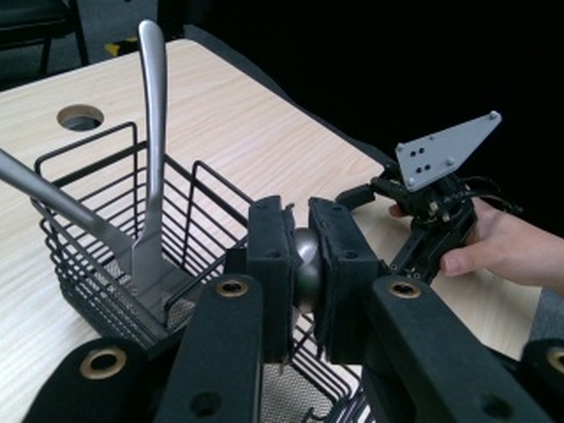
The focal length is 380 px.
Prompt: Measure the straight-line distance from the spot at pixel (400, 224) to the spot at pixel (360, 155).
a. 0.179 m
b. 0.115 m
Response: b

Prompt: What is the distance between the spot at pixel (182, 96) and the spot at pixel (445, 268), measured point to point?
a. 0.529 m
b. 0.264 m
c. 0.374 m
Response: c

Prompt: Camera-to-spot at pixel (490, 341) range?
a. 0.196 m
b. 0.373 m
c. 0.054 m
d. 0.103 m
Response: b

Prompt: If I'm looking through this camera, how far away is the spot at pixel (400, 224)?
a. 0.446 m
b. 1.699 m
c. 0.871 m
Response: a

